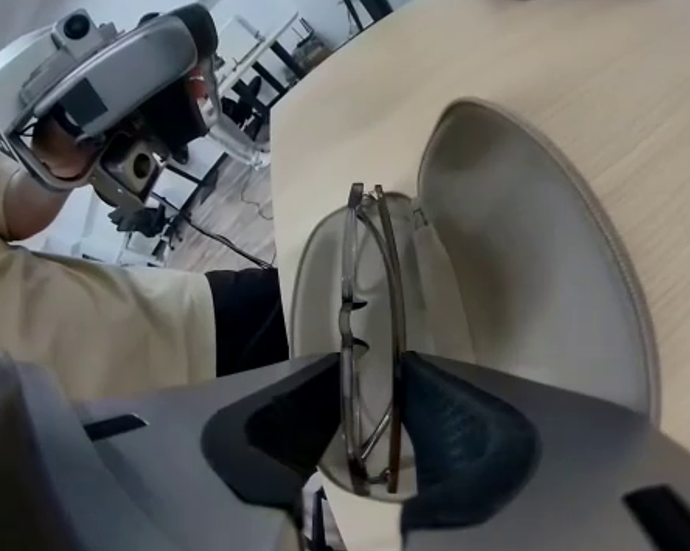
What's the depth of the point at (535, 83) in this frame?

12.6 cm

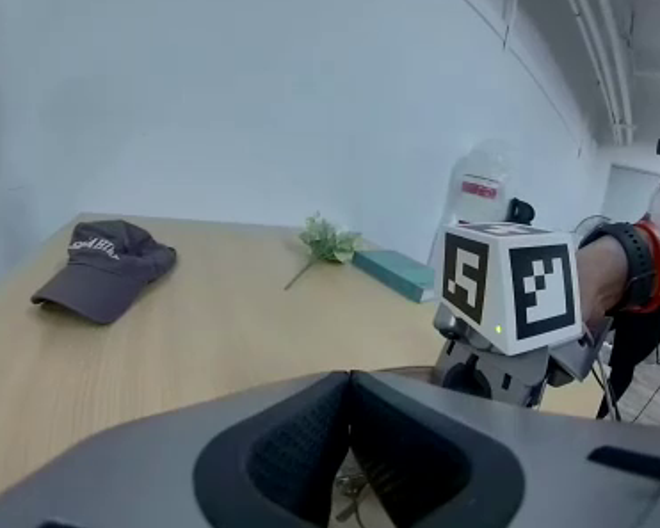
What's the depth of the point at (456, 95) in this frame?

134.4 cm

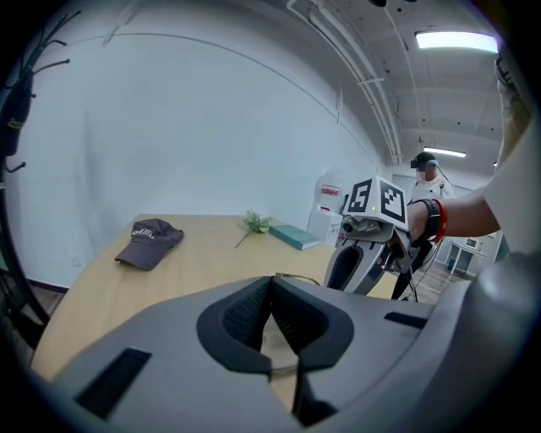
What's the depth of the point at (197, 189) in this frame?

88.5 cm

